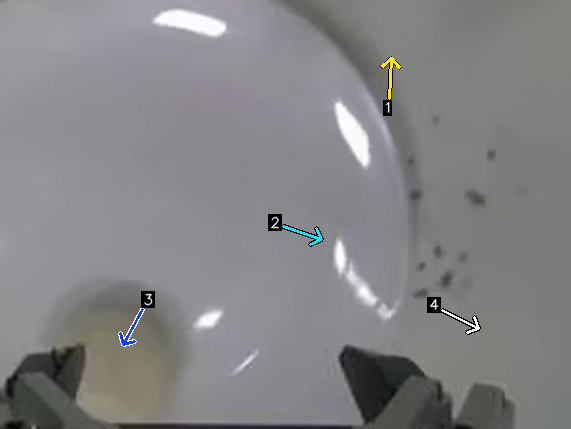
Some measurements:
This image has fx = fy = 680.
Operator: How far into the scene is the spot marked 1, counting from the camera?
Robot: 43 centimeters.
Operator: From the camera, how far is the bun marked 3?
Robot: 41 centimeters.
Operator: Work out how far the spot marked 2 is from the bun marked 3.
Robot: 14 centimeters.
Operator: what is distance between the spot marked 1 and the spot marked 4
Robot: 19 centimeters.
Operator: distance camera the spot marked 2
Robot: 43 centimeters.
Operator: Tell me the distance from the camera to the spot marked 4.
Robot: 48 centimeters.
